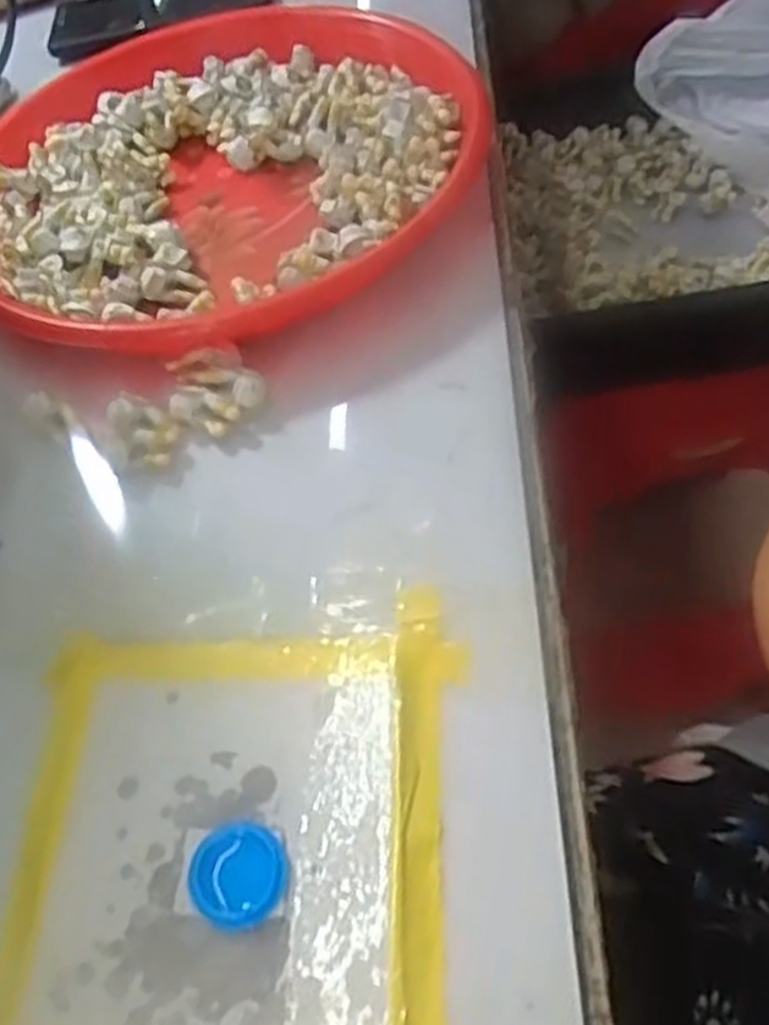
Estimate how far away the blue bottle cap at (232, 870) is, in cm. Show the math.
Edges: (239, 820), (239, 932)
True span: about 3.4 cm
Span in the image = 932 - 820 = 112 px
Focal length: about 940 px
Distance = focal length * true span / span in the image = 940 * 3.4 / 112 = 28.5 cm
